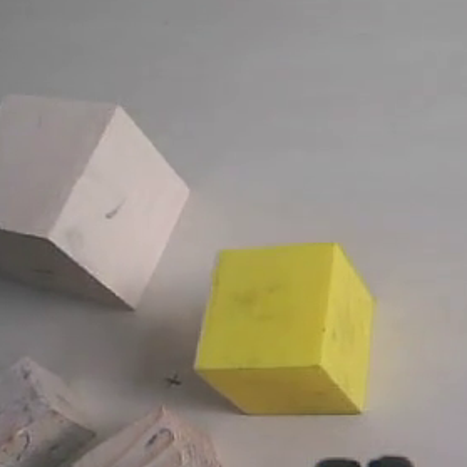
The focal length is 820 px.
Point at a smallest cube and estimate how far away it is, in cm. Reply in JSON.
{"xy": [27, 424], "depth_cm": 39.4}
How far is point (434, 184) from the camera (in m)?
0.430
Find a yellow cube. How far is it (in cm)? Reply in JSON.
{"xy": [283, 348], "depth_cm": 34.3}
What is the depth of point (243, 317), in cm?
35.8
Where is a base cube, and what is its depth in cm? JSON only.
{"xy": [64, 196], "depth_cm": 38.5}
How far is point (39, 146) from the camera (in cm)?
40.7
